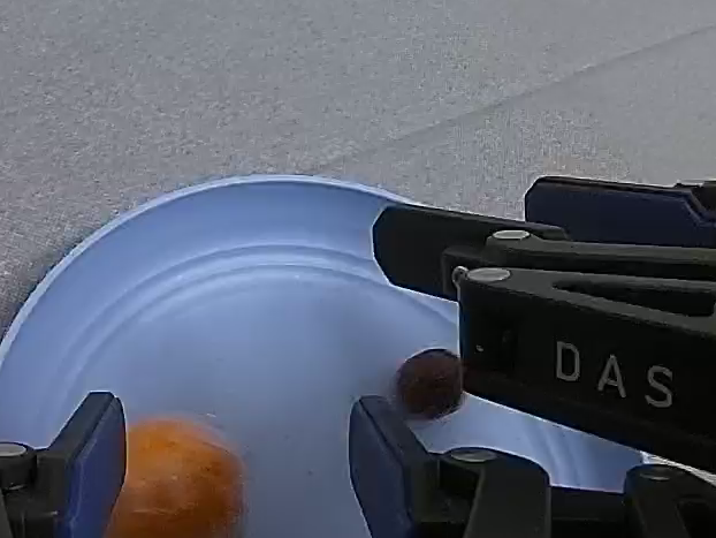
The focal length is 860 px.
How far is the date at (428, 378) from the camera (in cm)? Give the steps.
Real size ~ 2.2 cm
Opposite edges: (428, 348), (428, 419)
Size in the image = 419 - 348 = 71 px
Depth = focal length * real size / size in the image = 860 * 2.2 / 71 = 26.6 cm
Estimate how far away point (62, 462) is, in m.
0.105
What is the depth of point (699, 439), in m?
0.101
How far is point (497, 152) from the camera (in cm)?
34.5
